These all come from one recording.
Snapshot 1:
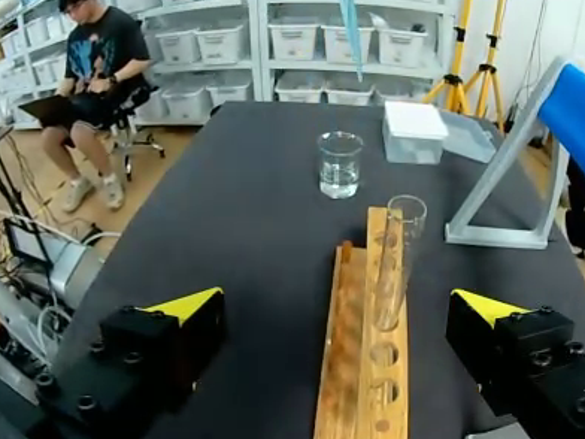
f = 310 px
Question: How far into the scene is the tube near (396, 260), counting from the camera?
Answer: About 0.17 m from the camera.

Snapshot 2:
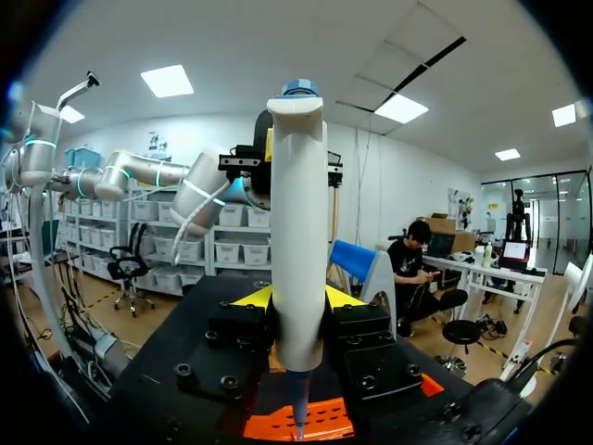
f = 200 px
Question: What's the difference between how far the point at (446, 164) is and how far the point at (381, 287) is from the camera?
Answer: 3.09 m more distance.

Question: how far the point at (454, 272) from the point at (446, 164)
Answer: Around 2.43 m, point to point.

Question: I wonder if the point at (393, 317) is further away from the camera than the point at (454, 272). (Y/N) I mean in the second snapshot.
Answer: N

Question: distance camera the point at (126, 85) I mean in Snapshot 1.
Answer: It's 1.55 m away.

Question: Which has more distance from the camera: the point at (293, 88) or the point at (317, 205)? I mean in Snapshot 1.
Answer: The point at (293, 88).

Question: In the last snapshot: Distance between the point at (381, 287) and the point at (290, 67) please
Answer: Approximately 2.13 m.

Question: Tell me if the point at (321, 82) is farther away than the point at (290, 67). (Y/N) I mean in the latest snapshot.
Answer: Y

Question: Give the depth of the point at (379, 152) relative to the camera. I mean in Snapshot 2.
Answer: The point at (379, 152) sits about 3.03 m away.

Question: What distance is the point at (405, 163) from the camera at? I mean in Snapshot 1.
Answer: Around 0.53 m.

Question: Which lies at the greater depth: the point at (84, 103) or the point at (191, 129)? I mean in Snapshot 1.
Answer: I think the point at (191, 129).

